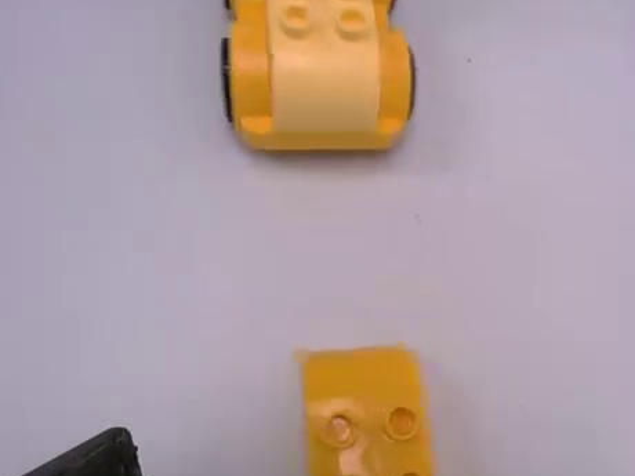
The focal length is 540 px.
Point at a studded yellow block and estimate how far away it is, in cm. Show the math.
Location: (373, 468)
Opposite edges: (310, 470), (432, 461)
Size in pixels = √((432 - 310)² + (470 - 461)²) = 122 px
Actual size ≈ 3.0 cm
Depth = focal length × actual size / size in pixels = 540 × 3.0 / 122 = 13.3 cm
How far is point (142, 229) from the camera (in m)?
0.167
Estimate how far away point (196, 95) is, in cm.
18.6
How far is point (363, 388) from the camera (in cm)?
14.0
